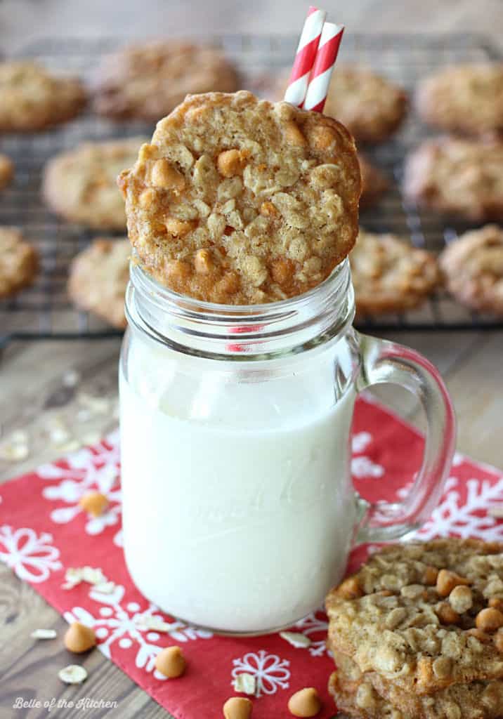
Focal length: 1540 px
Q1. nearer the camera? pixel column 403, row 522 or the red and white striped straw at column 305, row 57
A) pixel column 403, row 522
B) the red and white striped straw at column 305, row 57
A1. B) the red and white striped straw at column 305, row 57

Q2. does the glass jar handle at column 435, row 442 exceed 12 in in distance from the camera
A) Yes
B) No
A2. A) Yes

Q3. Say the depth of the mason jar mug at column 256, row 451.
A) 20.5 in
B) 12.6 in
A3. A) 20.5 in

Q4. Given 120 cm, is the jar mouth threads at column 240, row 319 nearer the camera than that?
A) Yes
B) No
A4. A) Yes

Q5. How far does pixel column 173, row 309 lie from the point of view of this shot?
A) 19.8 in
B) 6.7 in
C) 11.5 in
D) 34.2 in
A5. A) 19.8 in

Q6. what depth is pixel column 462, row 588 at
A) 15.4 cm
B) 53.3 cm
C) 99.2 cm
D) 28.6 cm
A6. B) 53.3 cm

